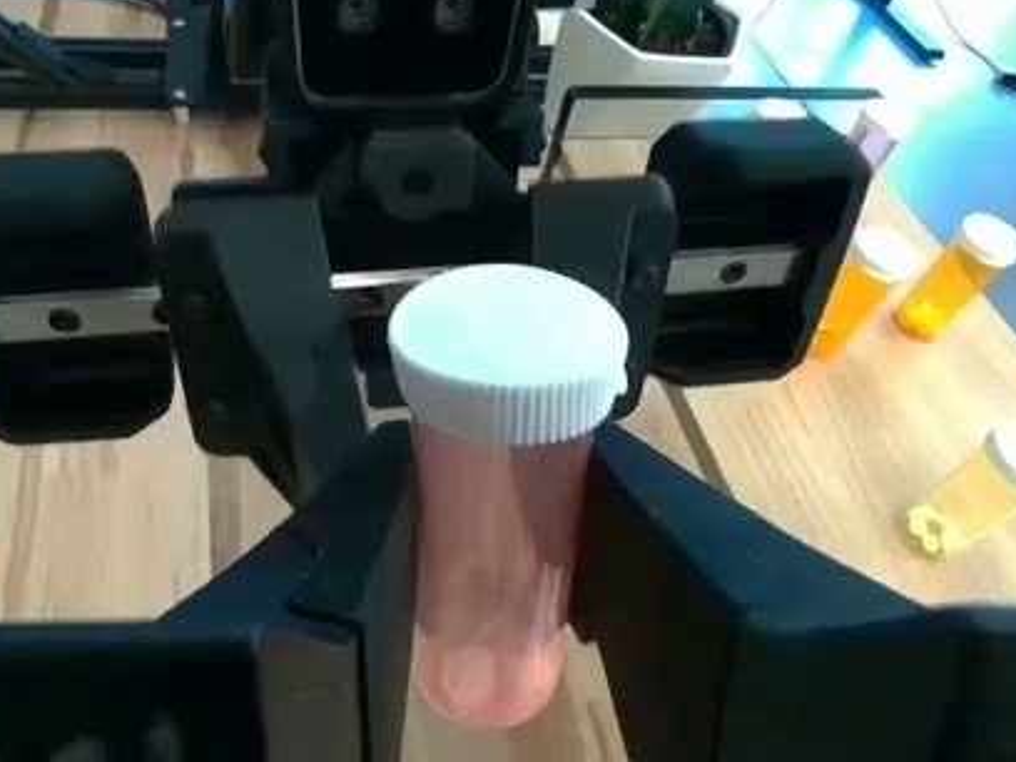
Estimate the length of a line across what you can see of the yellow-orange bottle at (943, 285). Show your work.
Actual size ~ 6.4 cm
Edge pixels: (901, 328), (1005, 224)
Size in pixels = sqrt((1005 - 901)**2 + (328 - 224)**2) = 147 px
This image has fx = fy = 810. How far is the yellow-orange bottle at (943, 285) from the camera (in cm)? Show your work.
Distance = focal length * actual size / size in pixels = 810 * 6.4 / 147 = 35.3 cm
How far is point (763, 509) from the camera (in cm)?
31.5
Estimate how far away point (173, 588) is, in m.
0.40
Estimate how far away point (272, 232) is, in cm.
14.0
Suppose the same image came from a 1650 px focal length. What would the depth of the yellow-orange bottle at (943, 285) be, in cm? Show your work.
Distance = focal length * actual size / size in pixels = 1650 * 6.4 / 147 = 71.8 cm
